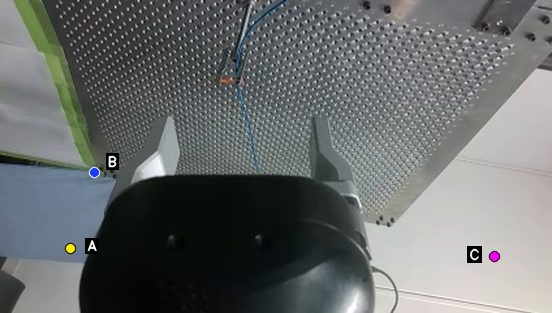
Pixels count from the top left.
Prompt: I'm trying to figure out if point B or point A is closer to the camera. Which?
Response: point B

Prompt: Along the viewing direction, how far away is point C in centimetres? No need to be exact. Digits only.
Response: 160

